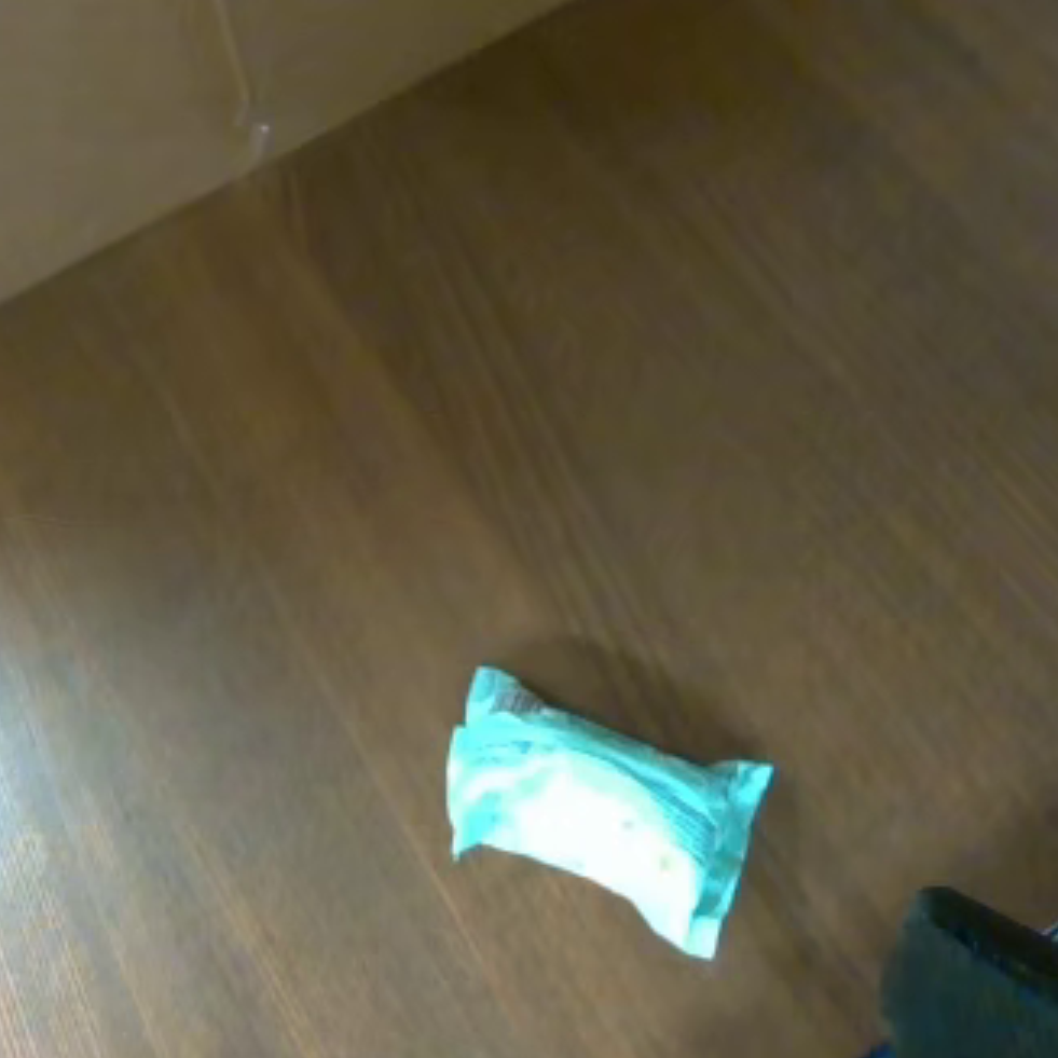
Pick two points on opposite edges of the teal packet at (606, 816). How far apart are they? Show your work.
True size ≈ 11.4 cm
Opposite edges: (448, 761), (741, 863)
Apparent size = √((741 − 448)² + (863 − 761)²) = 310 px
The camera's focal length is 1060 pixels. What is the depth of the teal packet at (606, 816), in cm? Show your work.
Depth = focal length × true size ÷ apparent size = 1060 × 11.4 ÷ 310 = 39.0 cm
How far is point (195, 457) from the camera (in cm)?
50.0
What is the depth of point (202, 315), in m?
0.527
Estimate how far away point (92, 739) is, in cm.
45.8
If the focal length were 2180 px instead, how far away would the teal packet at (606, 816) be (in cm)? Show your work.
Depth = focal length × true size ÷ apparent size = 2180 × 11.4 ÷ 310 = 80.2 cm
